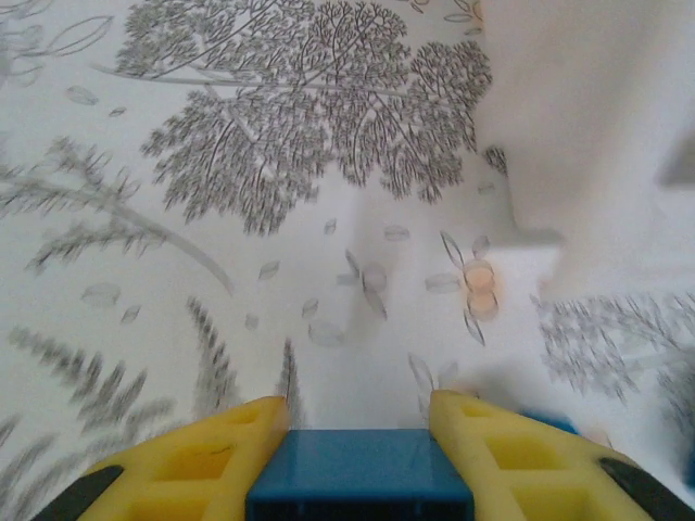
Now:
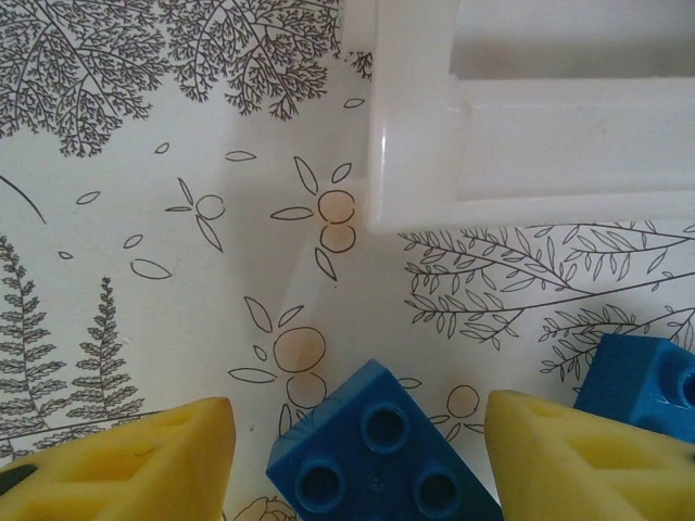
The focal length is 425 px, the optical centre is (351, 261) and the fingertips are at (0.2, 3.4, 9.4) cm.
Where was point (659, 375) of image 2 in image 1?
out of view
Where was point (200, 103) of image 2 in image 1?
[360, 188]
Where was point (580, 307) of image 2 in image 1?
[689, 366]
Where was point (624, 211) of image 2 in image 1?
out of view
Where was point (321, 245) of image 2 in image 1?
[469, 310]
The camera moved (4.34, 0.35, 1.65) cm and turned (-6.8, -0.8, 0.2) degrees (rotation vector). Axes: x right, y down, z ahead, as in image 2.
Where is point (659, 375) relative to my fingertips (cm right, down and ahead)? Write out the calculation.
In image 1: out of view, so can't triangulate
Depth by eye ≈ 9.2 cm
Right of the camera ≈ 6.8 cm
Down from the camera ≈ 2.5 cm
Offset = (right, down, depth) - fingertips = (6.8, 2.5, 9.2) - (0.2, 3.4, 9.4) = (6.6, -0.9, -0.2) cm
Between the fingers? no
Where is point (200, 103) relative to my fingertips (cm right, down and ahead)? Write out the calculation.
In image 1: (360, 188)
Lens distortion: small
With the camera's turn undone = (360, 188) rotated by (6.8, 0.8, -0.2) degrees = (366, 135)
Shift in x = 366 - 200 = 166 px
Pixels from centre = 366 - 351 = 15 px
Depth = (focal length * move right - pixels from centre * move ahead) / shift = (425 * 4.34 - 15 * 1.65) / 166 = (1844.5 - 24.75) / 166 = 1819.75 / 166 = 11.0 cm
Right of the camera = (x - centre x) * depth / focal length = (200 - 351) * 11.0 / 425 = -3.9 cm
Down from the camera = (y - centre y) * depth / focal length = (103 - 261) * 11.0 / 425 = -4.1 cm
Offset = (right, down, depth) - fingertips = (-3.9, -4.1, 11.0) - (0.2, 3.4, 9.4) = (-4.1, -7.5, 1.6) cm
Between the fingers? no
